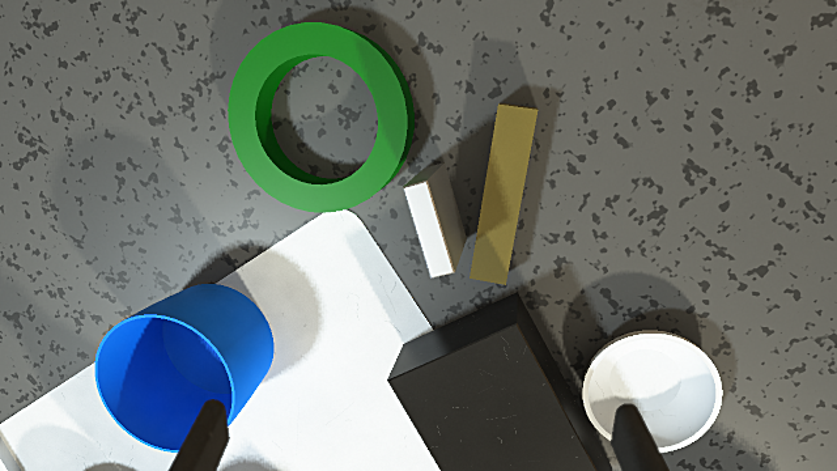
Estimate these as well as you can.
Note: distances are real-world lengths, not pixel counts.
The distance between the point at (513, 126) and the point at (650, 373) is 181 mm.
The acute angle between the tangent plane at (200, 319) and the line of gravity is 1°.
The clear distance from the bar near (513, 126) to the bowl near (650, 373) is 71 mm.
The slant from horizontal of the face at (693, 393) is 33°.
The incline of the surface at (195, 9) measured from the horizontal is 0°.
